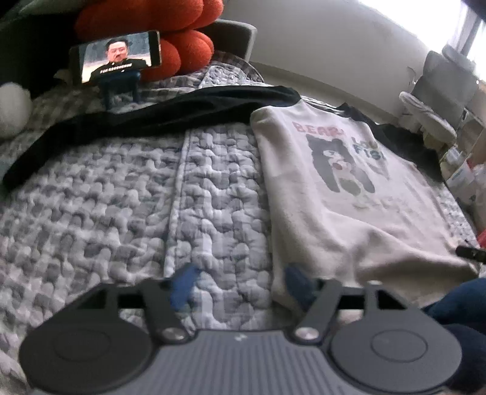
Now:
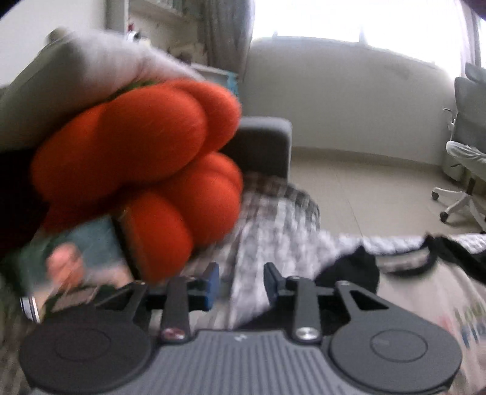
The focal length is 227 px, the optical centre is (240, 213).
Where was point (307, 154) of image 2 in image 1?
[273, 73]
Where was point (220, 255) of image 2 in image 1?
[194, 74]
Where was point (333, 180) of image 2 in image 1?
hidden
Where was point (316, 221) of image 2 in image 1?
hidden
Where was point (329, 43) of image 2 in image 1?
out of view
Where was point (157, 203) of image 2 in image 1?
[165, 41]
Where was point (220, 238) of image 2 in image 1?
[196, 67]
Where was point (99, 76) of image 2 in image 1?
out of view
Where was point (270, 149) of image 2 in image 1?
[237, 37]
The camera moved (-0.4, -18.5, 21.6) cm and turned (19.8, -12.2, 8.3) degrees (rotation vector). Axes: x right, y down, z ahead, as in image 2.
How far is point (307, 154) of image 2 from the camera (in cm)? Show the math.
Same point in image 1: (273, 73)
Lens distortion: too large to triangulate
Depth ≈ 192.2 cm
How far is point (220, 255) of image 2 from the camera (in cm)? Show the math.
Same point in image 1: (194, 74)
Lens distortion: too large to triangulate
Depth ≈ 29.8 cm
